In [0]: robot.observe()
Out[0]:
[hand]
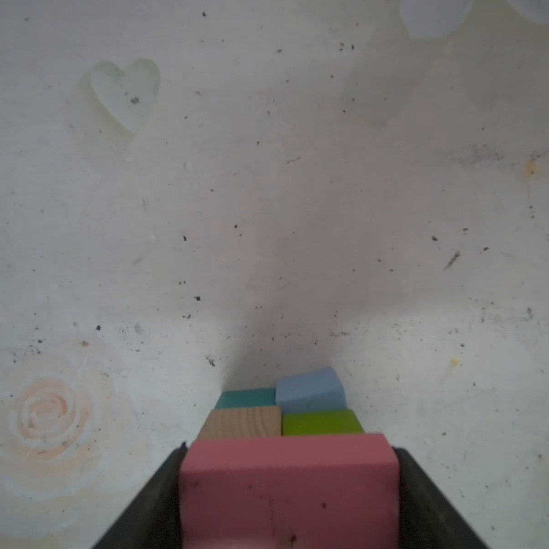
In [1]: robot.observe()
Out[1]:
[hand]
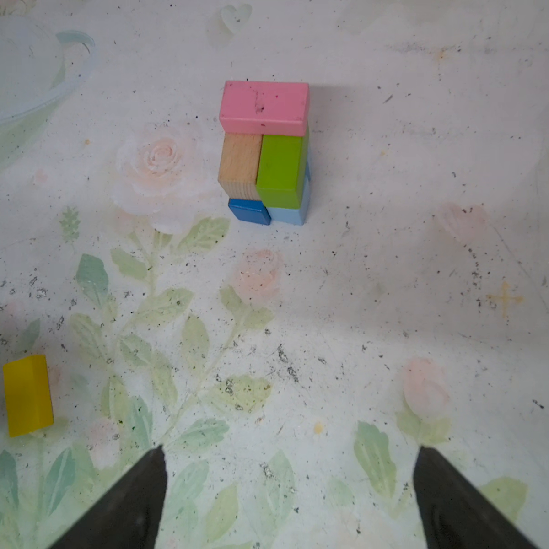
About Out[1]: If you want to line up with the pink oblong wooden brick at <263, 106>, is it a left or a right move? left
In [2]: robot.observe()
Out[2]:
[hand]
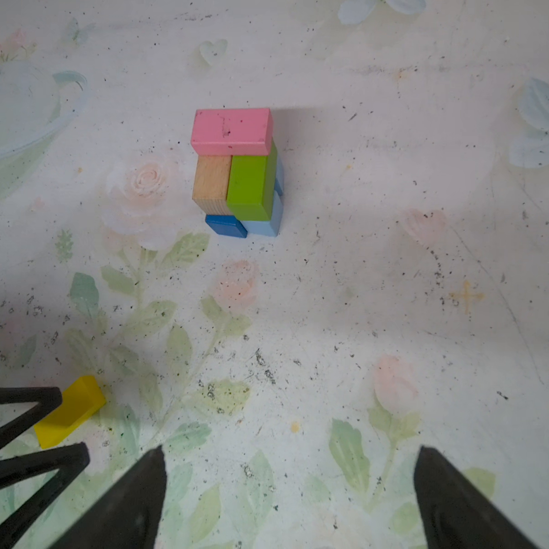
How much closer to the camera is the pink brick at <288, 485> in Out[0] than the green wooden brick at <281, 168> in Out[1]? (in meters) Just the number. 0.131
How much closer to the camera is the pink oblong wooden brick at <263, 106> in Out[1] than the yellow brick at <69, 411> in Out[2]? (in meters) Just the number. 0.069
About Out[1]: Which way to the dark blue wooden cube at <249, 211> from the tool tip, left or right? left
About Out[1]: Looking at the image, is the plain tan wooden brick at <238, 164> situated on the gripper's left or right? left
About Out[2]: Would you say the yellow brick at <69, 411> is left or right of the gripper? left
